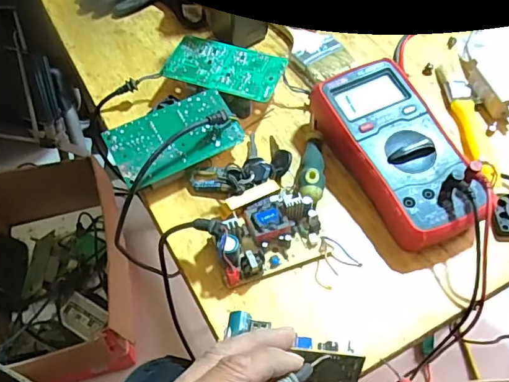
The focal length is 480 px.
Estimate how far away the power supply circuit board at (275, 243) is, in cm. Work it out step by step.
Opposite edges: (217, 254), (318, 216)
Actual span ≈ 9.5 cm
Span in pixels = sqrt((318 - 217)^2 + (254 - 216)^2) = 108 px
Distance from the camera = focal length * actual span / span in pixels = 480 * 9.5 / 108 = 42.2 cm
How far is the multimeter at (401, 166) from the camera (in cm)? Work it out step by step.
Opposite edges: (339, 74), (455, 236)
Actual span ≈ 18.4 cm
Span in pixels = sqrt((455 - 339)^2 + (236 - 74)^2) = 199 px
Distance from the camera = focal length * actual span / span in pixels = 480 * 18.4 / 199 = 44.4 cm
